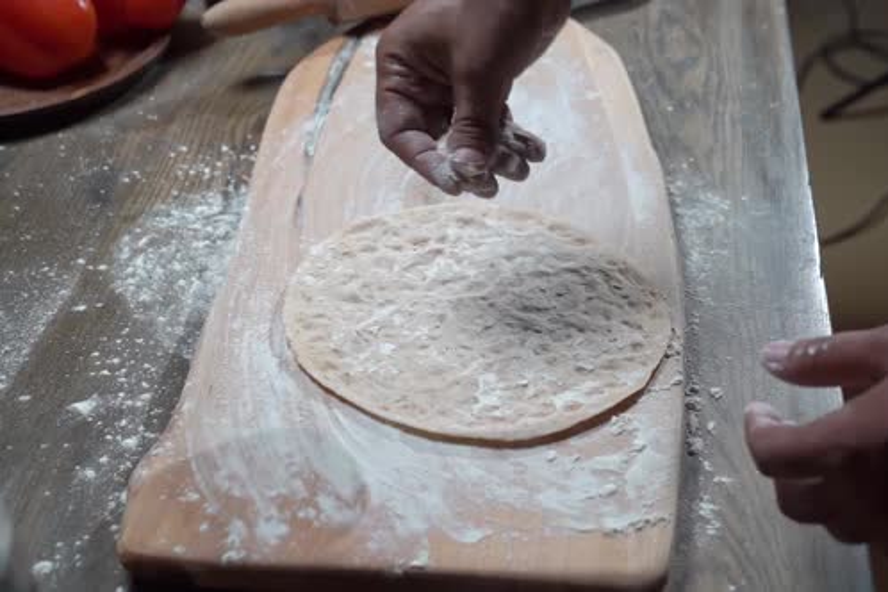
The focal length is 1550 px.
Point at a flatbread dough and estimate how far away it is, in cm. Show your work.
Position in the image: (473, 321)
Edge pixels: (287, 304), (669, 336)
Apparent size = sqrt((669 - 287)^2 + (336 - 304)^2) = 383 px
True size ≈ 25.5 cm
Depth = focal length * true size / apparent size = 1550 * 25.5 / 383 = 103.2 cm
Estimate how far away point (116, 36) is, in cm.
137.1
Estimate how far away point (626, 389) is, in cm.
98.6
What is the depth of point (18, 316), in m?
1.096
